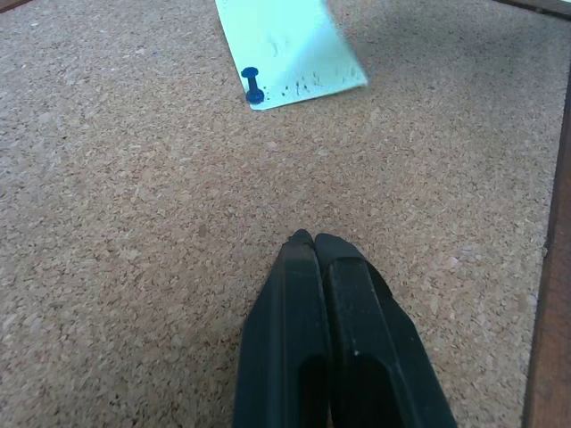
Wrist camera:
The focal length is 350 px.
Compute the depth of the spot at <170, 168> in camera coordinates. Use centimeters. 12.1 cm.
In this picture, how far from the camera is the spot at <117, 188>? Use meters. 0.115 m.
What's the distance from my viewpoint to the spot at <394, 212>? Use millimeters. 116 mm.
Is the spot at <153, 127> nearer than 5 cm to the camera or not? No.
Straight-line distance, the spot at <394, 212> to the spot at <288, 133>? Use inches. 2.0 in.
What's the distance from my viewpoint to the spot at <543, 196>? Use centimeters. 12.3 cm.
